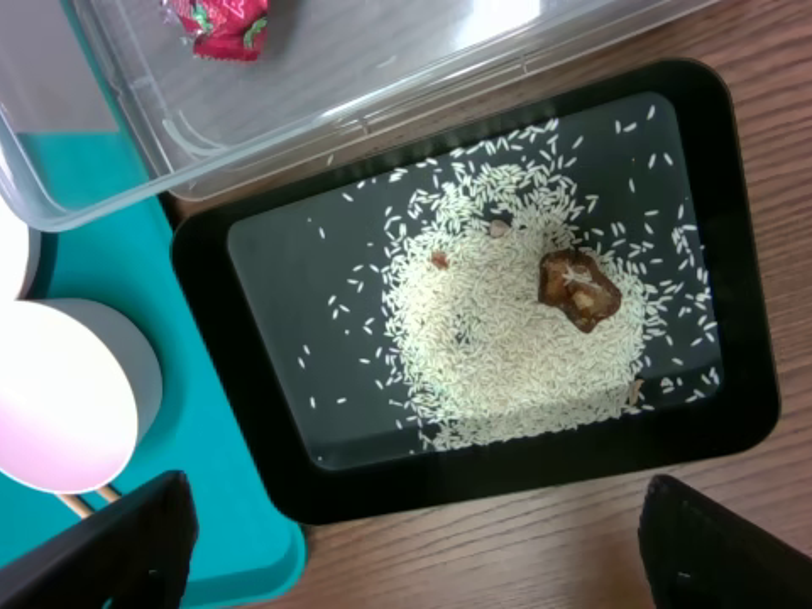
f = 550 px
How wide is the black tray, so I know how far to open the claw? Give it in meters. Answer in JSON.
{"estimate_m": 0.19}
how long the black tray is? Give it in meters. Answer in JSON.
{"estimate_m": 0.27}
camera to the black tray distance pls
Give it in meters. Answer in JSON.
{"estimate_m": 0.34}
